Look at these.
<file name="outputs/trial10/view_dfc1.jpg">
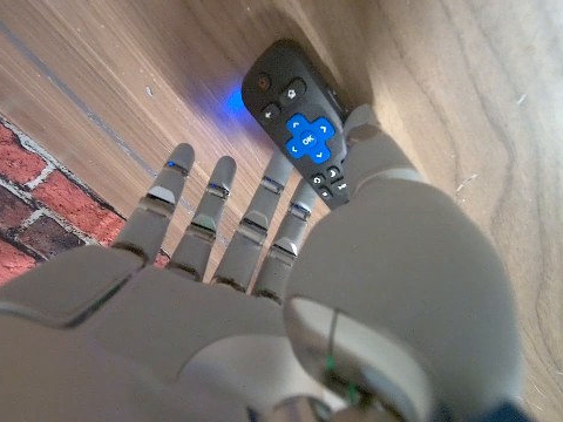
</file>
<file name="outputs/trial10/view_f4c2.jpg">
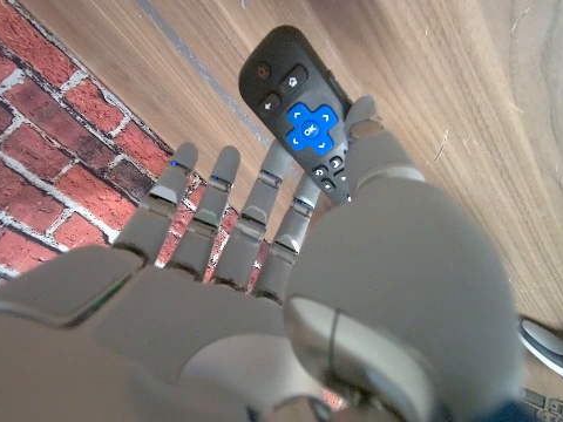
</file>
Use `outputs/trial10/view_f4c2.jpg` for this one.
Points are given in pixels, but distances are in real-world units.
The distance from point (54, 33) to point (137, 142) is 8 inches.
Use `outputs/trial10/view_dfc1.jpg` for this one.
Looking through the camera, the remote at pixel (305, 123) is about 5 inches away.
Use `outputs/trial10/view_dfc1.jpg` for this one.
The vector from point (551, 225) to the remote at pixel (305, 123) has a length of 5 inches.
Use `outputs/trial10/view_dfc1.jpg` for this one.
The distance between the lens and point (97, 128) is 11 inches.
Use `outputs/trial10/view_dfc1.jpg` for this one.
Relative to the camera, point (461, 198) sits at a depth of 6 inches.
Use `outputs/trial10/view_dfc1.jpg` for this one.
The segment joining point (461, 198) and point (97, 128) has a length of 13 inches.
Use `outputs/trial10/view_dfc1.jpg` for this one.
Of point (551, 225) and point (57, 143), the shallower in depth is point (551, 225).
